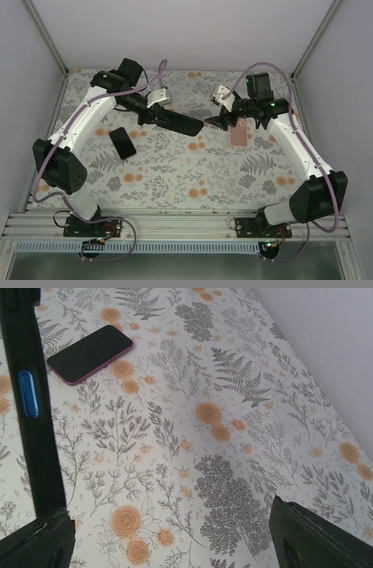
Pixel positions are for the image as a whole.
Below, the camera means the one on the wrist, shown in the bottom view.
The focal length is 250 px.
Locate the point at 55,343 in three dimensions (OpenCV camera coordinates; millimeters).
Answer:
(-237, -152, 437)

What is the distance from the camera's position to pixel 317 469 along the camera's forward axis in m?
0.43

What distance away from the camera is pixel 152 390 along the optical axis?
0.43 metres

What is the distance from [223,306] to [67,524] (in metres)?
0.62

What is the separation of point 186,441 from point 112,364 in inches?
7.61

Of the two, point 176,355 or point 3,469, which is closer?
point 3,469

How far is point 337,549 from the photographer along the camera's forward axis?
65 millimetres

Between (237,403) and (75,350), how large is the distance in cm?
30.6

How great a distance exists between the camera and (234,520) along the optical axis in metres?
0.36

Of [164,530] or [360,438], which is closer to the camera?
[164,530]

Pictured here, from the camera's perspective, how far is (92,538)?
0.30 metres

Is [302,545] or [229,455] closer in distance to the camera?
[302,545]

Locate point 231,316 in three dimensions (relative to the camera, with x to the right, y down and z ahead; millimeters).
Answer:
(103, -257, 585)

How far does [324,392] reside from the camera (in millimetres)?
536

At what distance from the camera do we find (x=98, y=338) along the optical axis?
455mm

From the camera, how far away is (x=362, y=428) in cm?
48.0

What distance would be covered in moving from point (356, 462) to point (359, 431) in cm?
6.6
